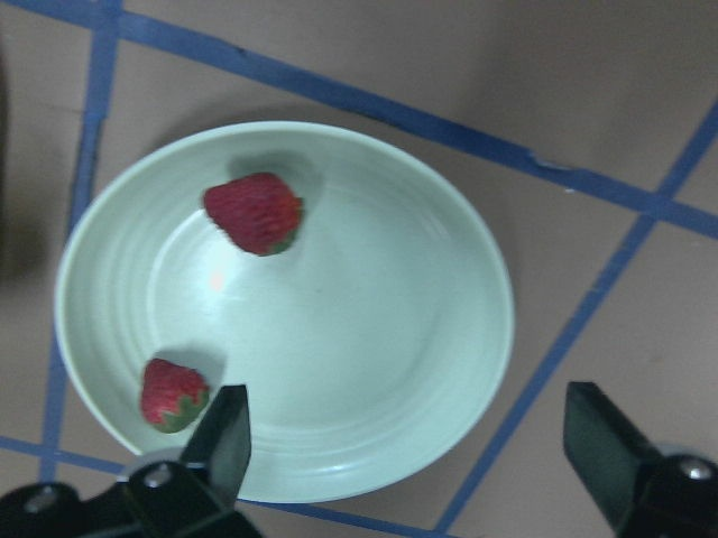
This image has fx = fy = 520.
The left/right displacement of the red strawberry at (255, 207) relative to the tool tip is 59 millimetres left.
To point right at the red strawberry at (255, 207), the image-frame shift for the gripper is up.
